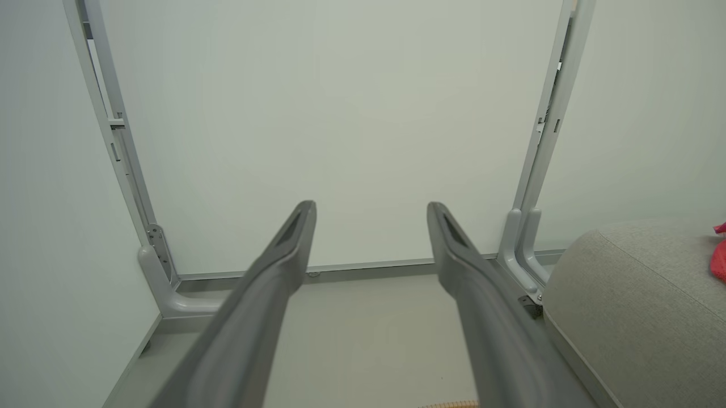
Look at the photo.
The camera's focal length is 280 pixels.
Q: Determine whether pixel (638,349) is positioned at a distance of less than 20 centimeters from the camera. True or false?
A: false
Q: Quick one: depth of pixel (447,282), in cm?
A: about 8.6 centimeters
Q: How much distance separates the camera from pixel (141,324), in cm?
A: about 54.6 centimeters
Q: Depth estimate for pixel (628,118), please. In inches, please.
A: about 28.8 inches
